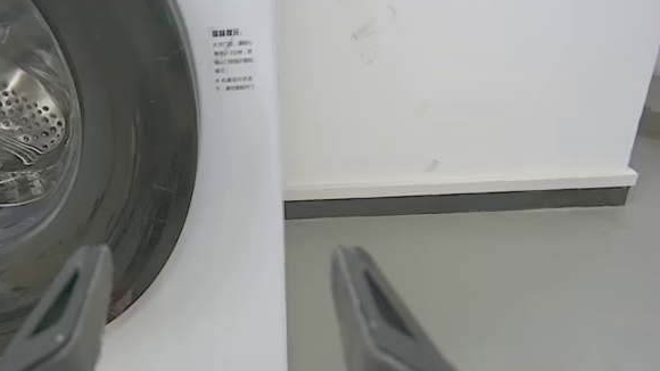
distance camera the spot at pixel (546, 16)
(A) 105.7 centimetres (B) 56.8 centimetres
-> (A) 105.7 centimetres
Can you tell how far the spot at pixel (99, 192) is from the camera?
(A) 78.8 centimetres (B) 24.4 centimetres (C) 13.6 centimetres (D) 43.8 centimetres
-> (D) 43.8 centimetres
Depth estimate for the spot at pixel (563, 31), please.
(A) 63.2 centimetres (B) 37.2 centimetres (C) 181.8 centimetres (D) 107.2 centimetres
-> (D) 107.2 centimetres
